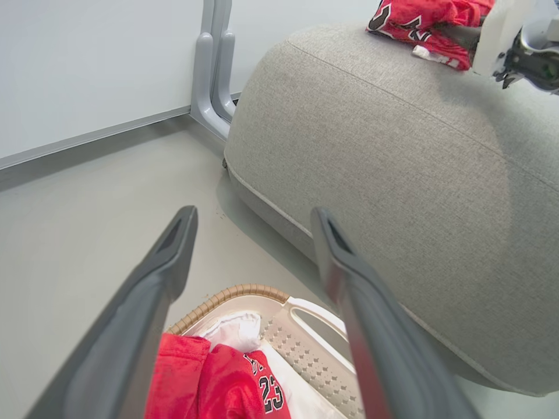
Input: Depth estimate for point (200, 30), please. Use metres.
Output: 0.555 m
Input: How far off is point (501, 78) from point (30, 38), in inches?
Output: 22.9 in
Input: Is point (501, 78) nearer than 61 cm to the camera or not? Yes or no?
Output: yes
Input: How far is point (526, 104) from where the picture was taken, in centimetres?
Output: 33.4 cm
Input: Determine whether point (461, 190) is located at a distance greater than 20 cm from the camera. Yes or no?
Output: yes
